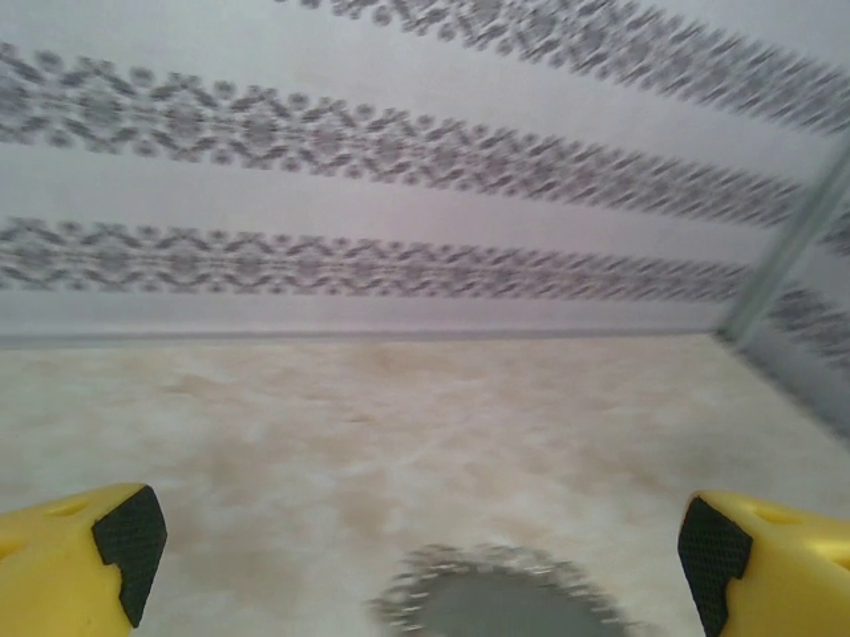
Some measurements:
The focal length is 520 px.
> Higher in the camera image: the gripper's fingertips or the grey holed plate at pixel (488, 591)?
The gripper's fingertips
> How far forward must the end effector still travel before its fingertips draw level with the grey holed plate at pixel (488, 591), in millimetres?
About 181 mm
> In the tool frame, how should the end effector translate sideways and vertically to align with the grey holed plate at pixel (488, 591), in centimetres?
Right 4.9 cm and down 26.4 cm
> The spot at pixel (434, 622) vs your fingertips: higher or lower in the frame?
Lower
